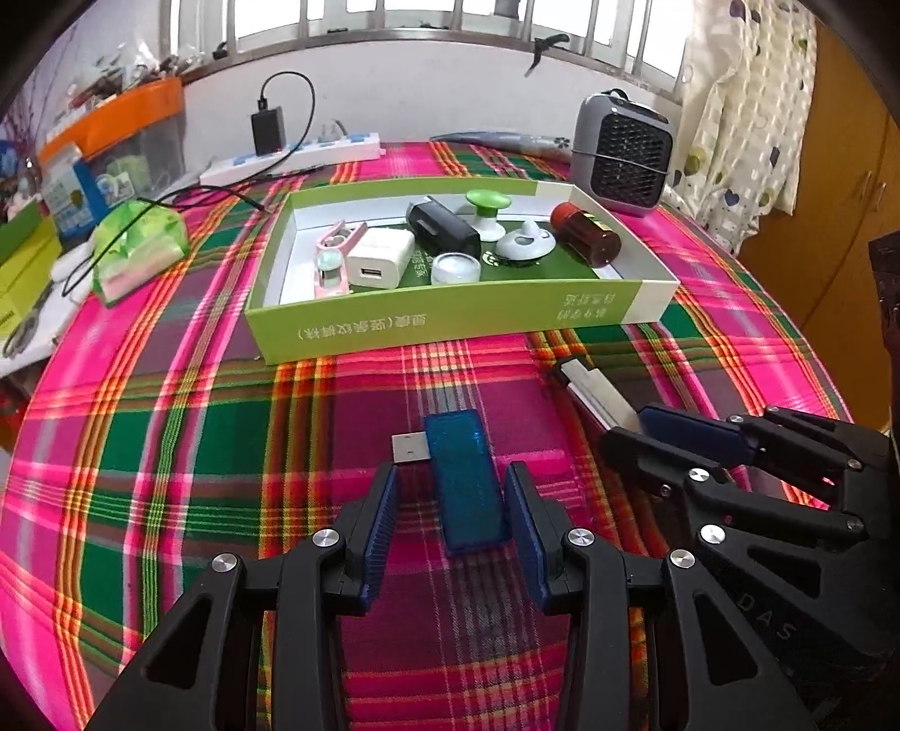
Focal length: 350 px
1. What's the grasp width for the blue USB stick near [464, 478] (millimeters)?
Around 22 mm across.
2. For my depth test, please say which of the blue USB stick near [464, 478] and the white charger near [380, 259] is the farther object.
I think the white charger.
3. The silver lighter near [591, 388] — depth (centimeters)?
Close to 14.2 cm.
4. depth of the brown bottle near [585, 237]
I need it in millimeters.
214 mm, roughly.
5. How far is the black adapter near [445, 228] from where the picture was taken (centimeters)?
It's roughly 19.7 cm from the lens.
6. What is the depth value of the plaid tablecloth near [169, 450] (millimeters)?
I'd say 121 mm.
